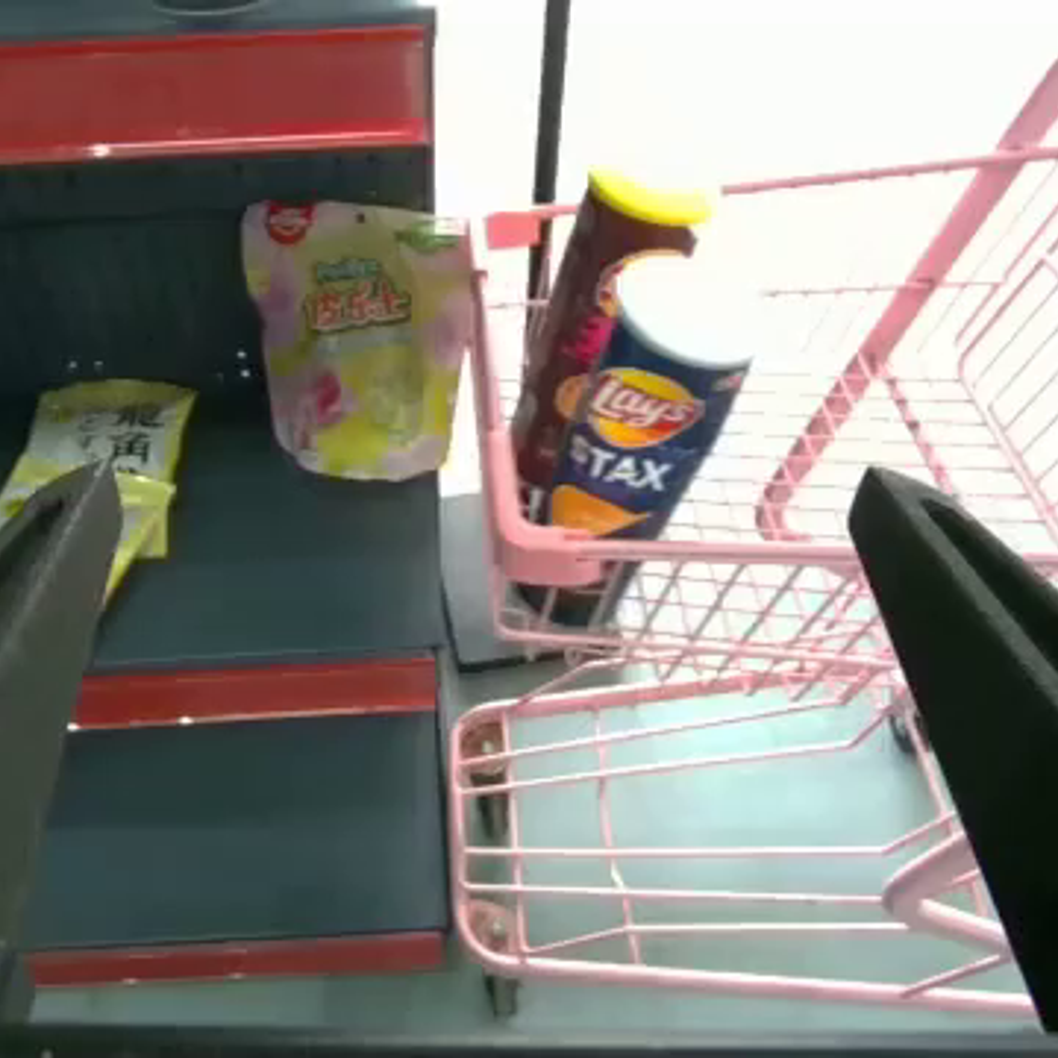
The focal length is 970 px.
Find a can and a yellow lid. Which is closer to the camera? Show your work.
Can: pixel (656, 395), depth: about 41.8 cm
Yellow lid: pixel (677, 207), depth: about 46.5 cm
Comparison: 41.8 < 46.5
Closer: can
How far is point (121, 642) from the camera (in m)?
0.658
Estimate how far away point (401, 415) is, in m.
0.711
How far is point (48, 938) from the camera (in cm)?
90.6
